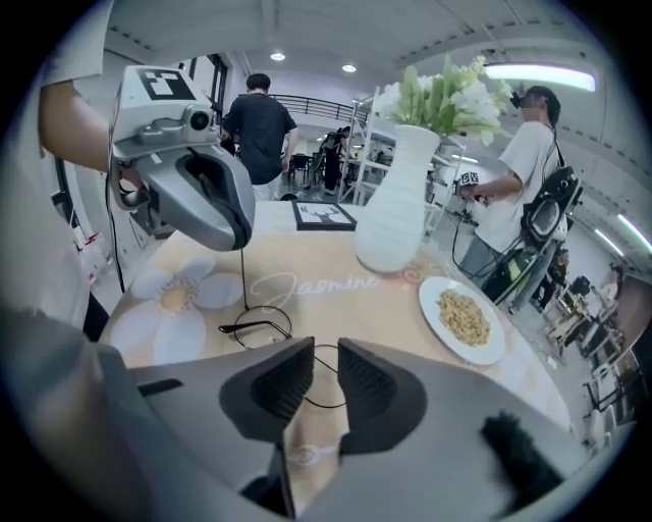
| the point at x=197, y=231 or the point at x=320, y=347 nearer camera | the point at x=197, y=231 |
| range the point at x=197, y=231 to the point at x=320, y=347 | 13.5 cm |
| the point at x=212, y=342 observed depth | 11.2 cm |
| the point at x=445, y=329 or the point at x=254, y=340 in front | the point at x=254, y=340 |
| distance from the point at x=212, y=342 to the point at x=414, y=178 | 28.2 cm |
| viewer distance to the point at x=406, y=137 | 14.1 cm |
